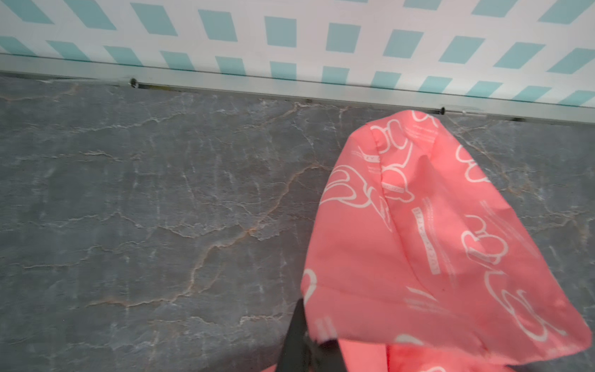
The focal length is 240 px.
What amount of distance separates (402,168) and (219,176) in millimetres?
164

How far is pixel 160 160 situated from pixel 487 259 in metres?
0.274

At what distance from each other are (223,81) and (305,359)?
0.863 ft

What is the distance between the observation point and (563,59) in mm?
232

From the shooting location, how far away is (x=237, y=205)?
0.219 metres

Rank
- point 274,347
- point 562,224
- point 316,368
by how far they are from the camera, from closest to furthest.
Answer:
point 316,368 → point 274,347 → point 562,224

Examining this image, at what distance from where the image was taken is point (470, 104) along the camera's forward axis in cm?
26.4

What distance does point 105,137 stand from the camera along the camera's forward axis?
233 millimetres

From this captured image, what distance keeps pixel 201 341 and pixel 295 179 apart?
0.144 metres

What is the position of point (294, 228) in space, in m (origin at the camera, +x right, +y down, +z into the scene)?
(-0.002, 0.036, 0.215)

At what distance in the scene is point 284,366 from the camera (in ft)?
0.213

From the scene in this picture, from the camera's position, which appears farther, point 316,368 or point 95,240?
point 95,240

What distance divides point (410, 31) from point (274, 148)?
0.537 feet

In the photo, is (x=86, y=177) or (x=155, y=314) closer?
(x=155, y=314)

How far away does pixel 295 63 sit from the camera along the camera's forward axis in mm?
255

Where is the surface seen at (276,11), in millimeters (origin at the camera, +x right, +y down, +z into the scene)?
(-18, -145, 207)

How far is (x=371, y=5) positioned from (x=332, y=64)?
66mm

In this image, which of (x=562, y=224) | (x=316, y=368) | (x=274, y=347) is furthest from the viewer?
(x=562, y=224)

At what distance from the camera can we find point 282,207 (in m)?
0.219

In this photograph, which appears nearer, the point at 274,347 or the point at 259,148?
the point at 274,347

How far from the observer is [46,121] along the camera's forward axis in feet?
0.773

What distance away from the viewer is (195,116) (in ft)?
0.790

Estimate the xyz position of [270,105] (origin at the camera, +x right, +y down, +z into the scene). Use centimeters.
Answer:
(-2.8, -7.8, 24.6)
